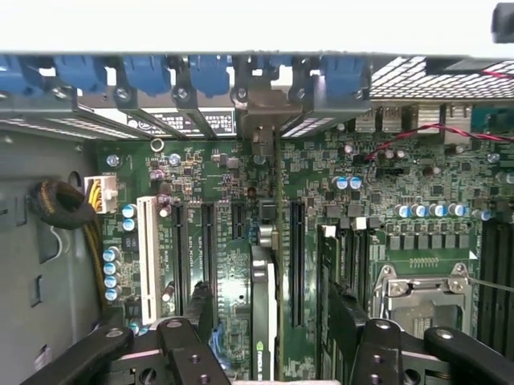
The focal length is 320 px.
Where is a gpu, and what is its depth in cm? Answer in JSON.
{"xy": [263, 321], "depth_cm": 15.2}
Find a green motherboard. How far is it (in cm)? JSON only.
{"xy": [418, 184], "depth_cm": 22.7}
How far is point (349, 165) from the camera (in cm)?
22.3
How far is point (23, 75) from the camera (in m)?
0.094
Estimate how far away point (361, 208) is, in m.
0.222
